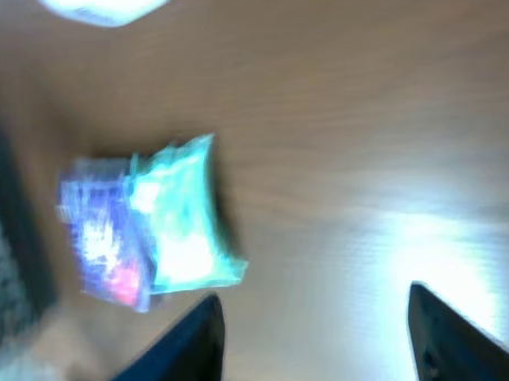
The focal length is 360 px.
Lateral offset direction of the purple packet relative to the TCP: left or right? Reply in plain English. Aligning the TCP with the purple packet requires a shift to the left.
Work out how far the purple packet is from the camera's viewpoint. In metres, please. Reply in plain English. In camera coordinates, the purple packet has a depth of 0.330 m.
